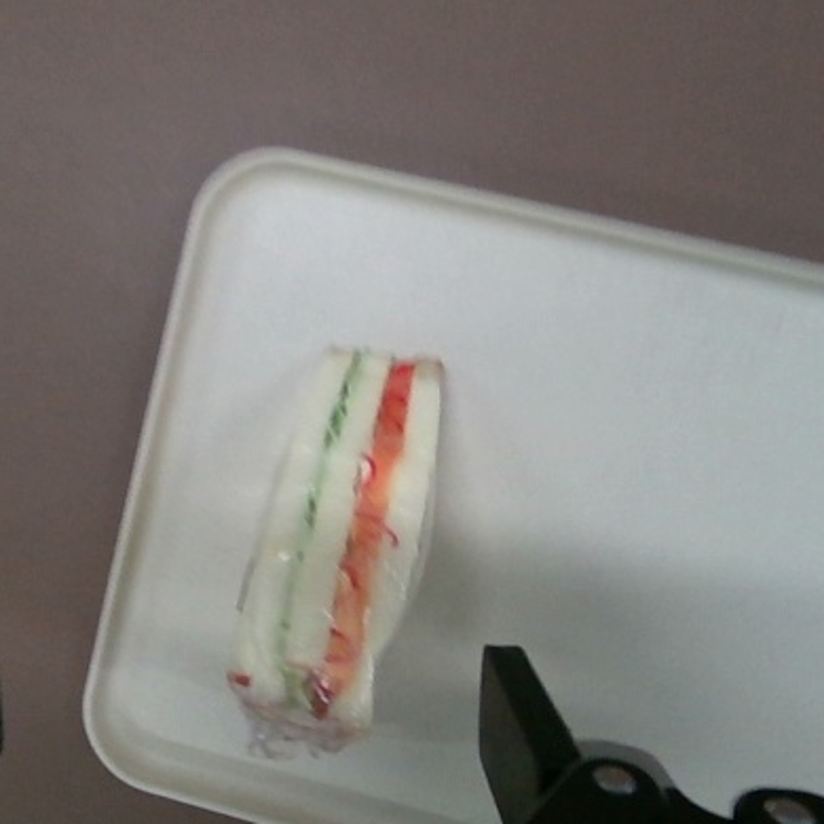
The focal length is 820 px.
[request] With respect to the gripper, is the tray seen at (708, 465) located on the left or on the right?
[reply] right
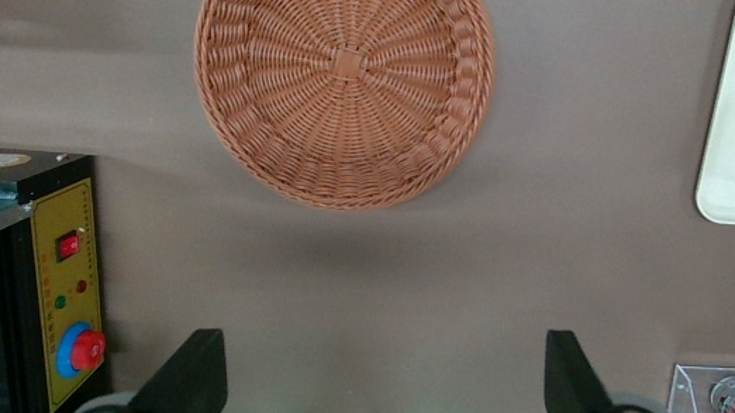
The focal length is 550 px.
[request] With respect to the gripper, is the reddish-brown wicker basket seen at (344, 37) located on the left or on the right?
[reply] left
